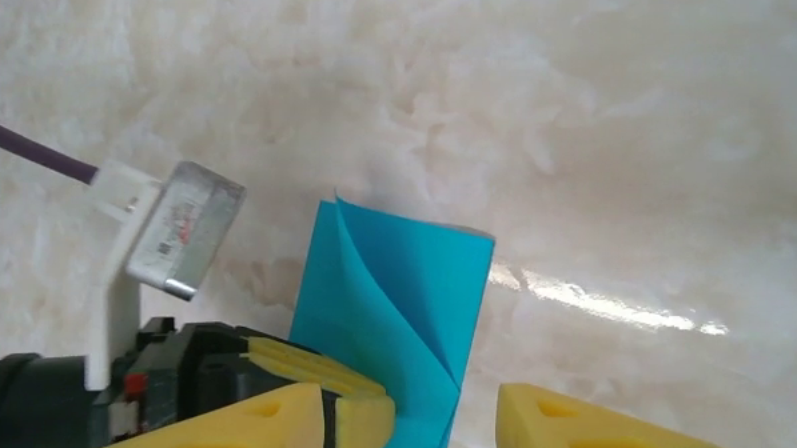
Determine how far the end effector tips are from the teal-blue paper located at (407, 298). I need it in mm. 131 millimeters
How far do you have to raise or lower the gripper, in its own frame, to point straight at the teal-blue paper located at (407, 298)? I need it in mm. 59 millimeters down
